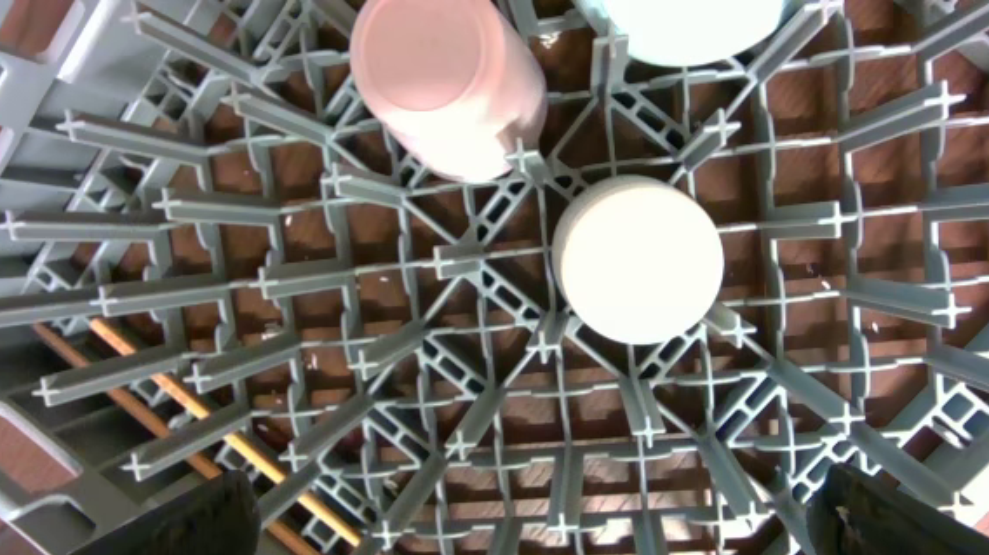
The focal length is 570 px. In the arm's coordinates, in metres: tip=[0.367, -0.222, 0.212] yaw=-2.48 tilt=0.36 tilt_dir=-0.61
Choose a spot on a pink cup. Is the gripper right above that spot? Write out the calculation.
Pink cup: at (451, 84)
Where the gripper would land: (571, 343)
Offset right in the image ~ -0.039 m
Offset up in the image ~ 0.104 m
Image right, in the arm's axes = (cos(yaw), sin(yaw)) = (cos(-2.48), sin(-2.48)) = (-0.789, -0.614)
Image up, in the arm's axes = (-sin(yaw), cos(yaw)) = (0.614, -0.789)
Move = offset right * image right + offset up * image up = -0.039 * (-0.789, -0.614) + 0.104 * (0.614, -0.789) = (0.095, -0.058) m
New position = tip + move = (0.367, -0.222) + (0.095, -0.058) = (0.462, -0.280) m
Length of the move = sqrt(0.095**2 + (-0.058)**2) = 0.111 m
Lined up (within 0.02 m)? 0.111 >= 0.02, so no
